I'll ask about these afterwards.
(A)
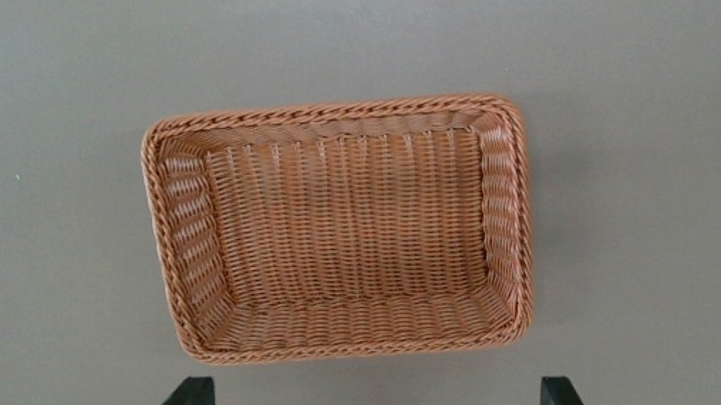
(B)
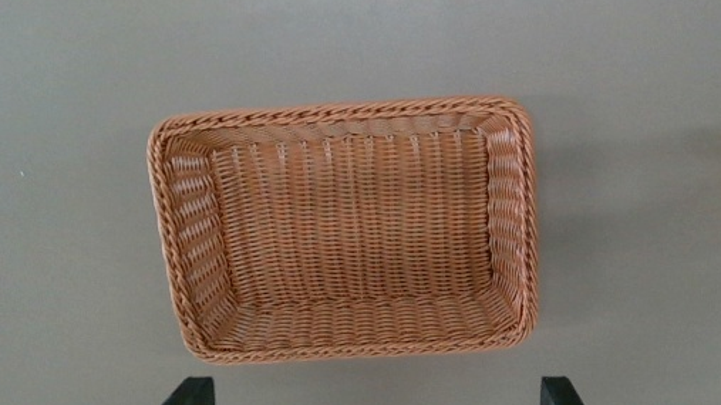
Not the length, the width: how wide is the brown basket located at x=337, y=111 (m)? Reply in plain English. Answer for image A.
About 0.239 m, judging by the image.
